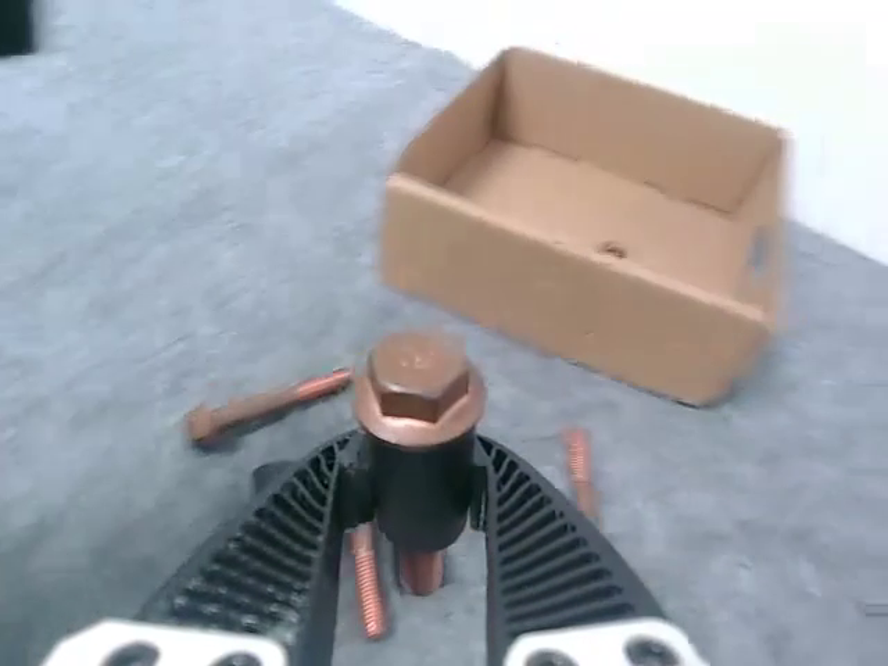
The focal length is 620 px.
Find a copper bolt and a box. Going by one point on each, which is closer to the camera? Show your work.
Copper bolt: pixel (204, 422), depth: about 25.8 cm
Box: pixel (587, 211), depth: about 41.6 cm
Depths: 25.8 < 41.6
Closer: copper bolt
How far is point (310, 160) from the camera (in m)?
0.41
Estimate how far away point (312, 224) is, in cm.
36.9
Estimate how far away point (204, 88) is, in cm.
44.5
